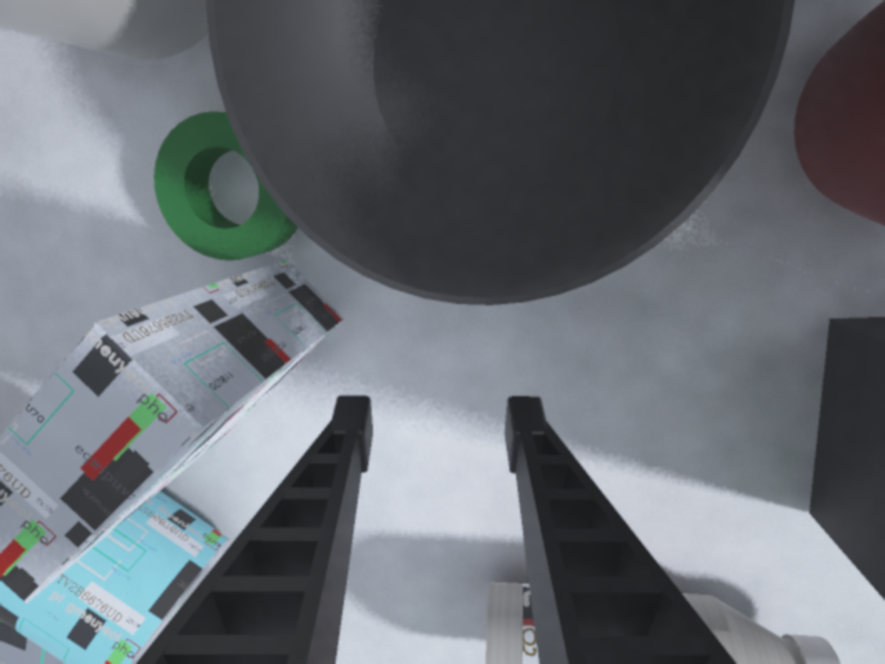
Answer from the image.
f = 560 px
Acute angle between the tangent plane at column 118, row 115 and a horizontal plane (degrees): 0°
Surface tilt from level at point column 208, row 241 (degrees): 0°
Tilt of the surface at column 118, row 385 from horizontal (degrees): 0°
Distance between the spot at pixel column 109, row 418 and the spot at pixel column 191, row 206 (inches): 5in
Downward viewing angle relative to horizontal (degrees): 73°
